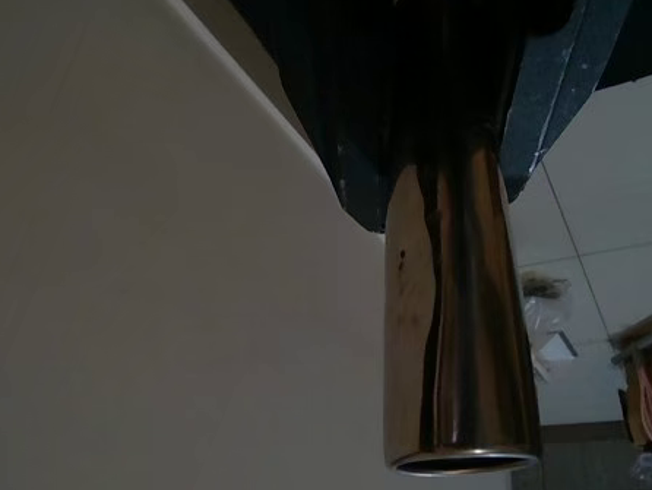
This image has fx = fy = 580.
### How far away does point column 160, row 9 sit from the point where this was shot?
Looks like 86.3 cm.

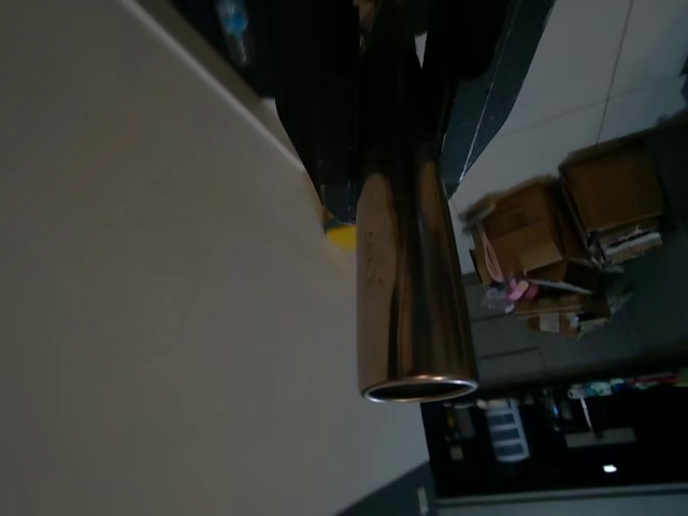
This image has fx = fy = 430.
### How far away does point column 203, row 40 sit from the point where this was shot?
Looks like 96.8 cm.

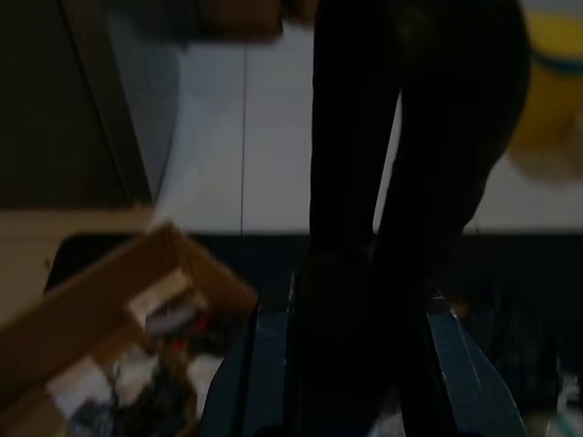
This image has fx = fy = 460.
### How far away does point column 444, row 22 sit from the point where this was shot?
Looks like 6.3 cm.

